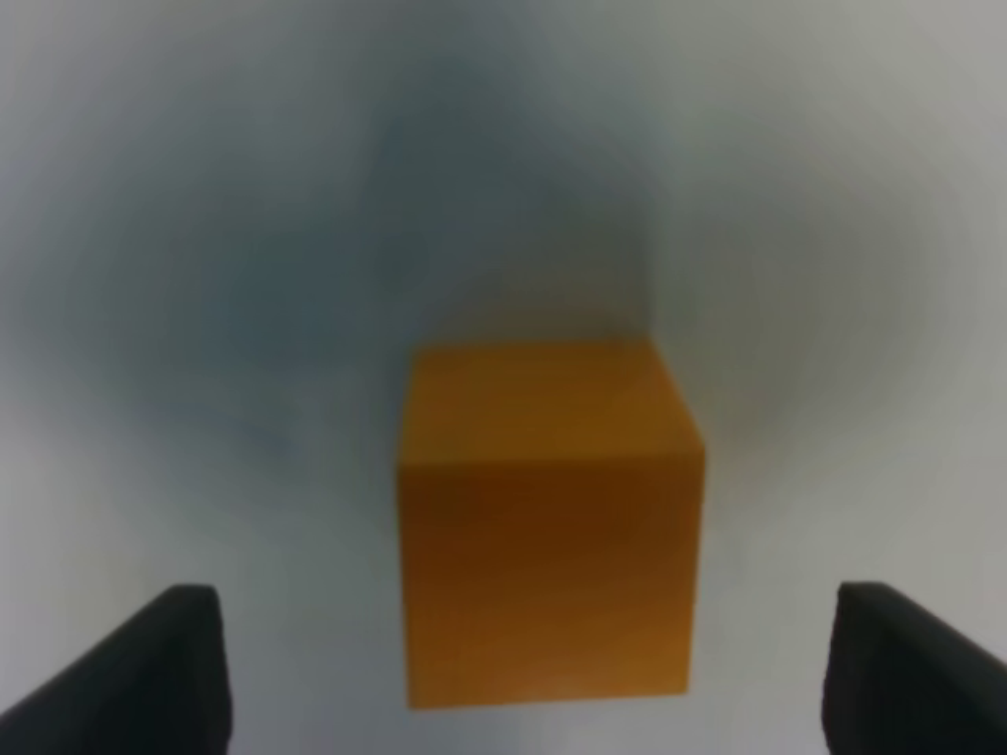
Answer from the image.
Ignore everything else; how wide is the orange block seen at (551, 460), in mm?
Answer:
38mm, roughly.
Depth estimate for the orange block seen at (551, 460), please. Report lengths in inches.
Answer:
That's 5in.
